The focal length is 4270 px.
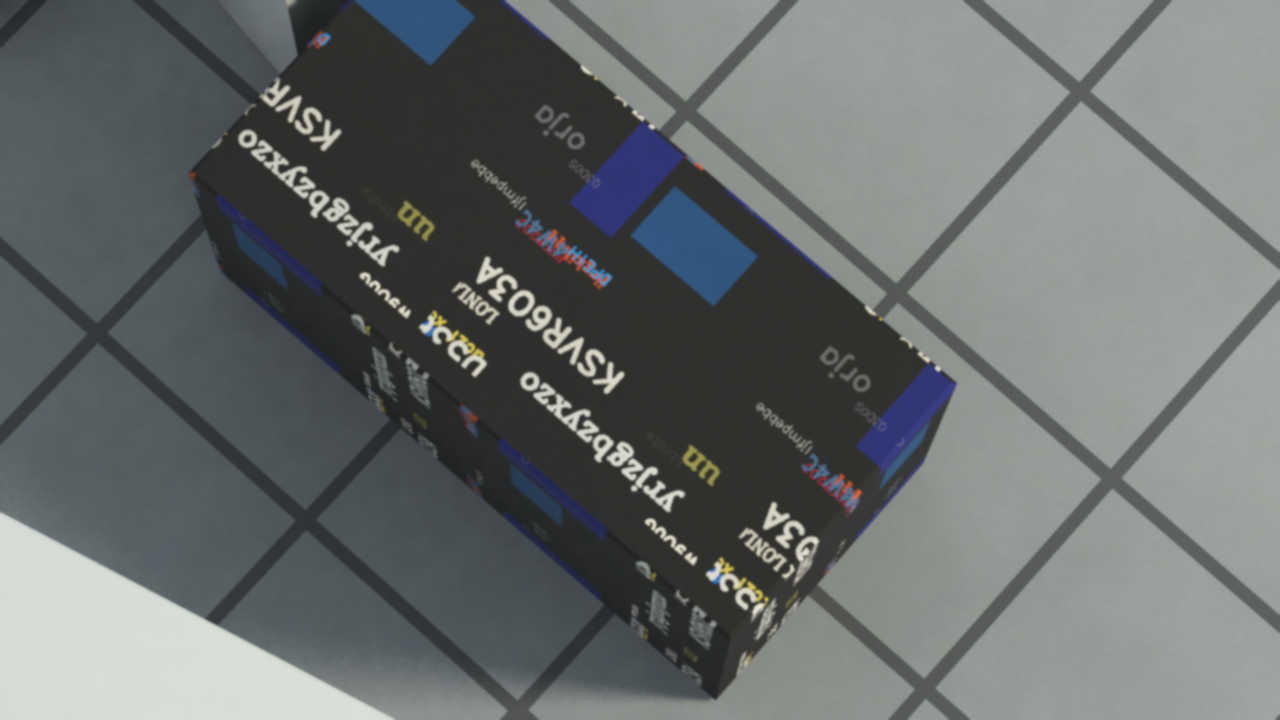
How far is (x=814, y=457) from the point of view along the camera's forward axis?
755 mm

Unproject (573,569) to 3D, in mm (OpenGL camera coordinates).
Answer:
(-13, -40, -816)

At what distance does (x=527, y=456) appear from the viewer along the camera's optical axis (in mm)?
754

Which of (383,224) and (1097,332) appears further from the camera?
(1097,332)

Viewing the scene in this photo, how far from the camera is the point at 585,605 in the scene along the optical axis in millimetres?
825

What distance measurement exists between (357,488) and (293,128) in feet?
0.301

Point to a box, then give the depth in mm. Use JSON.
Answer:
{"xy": [571, 318], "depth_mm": 759}

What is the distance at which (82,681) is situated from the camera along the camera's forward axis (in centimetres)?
56.6

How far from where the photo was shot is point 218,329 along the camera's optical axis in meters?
0.835

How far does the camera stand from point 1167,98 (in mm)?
849

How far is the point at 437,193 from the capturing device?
0.764 meters

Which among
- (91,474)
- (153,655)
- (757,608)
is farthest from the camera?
(91,474)

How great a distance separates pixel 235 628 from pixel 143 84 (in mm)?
111

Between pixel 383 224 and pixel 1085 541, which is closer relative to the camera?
pixel 383 224

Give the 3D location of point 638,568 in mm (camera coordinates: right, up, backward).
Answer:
(0, -37, -756)

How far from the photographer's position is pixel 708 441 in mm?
755

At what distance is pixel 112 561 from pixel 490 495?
0.075 metres
